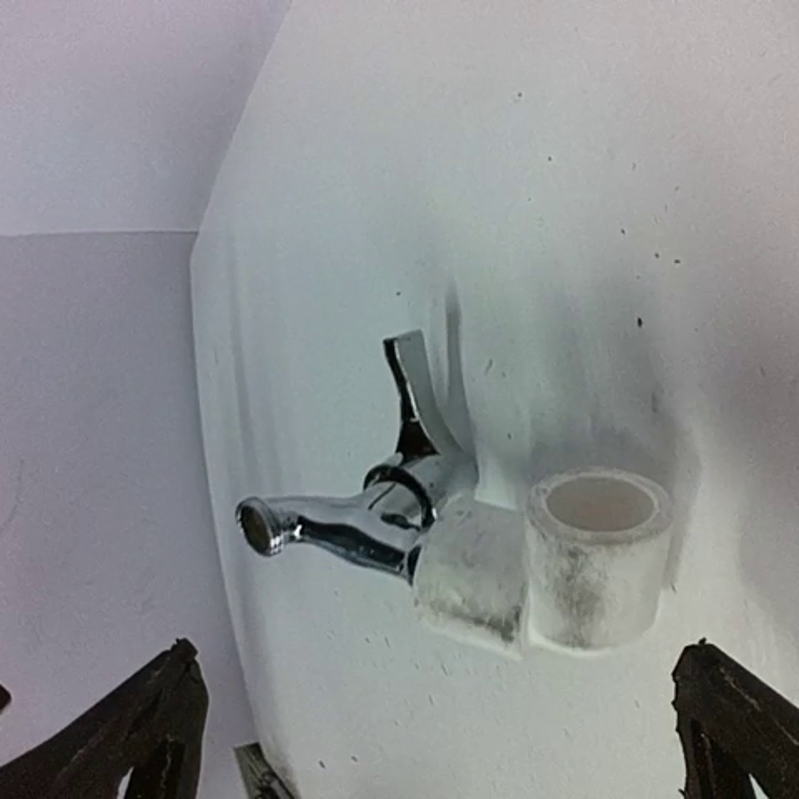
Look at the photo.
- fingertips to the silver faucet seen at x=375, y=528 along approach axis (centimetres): 7
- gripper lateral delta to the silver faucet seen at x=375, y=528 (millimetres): 20 to the left
